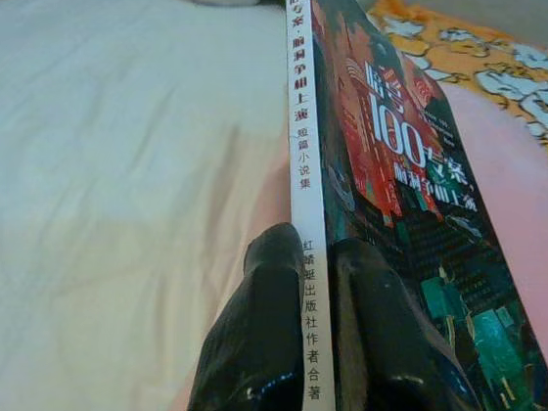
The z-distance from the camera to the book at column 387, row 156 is 166 mm.
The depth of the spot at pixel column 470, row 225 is 192 mm.
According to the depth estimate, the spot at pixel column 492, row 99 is 699 mm from the camera.
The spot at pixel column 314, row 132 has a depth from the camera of 111 mm.
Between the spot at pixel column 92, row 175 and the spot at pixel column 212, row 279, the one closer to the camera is the spot at pixel column 212, row 279.
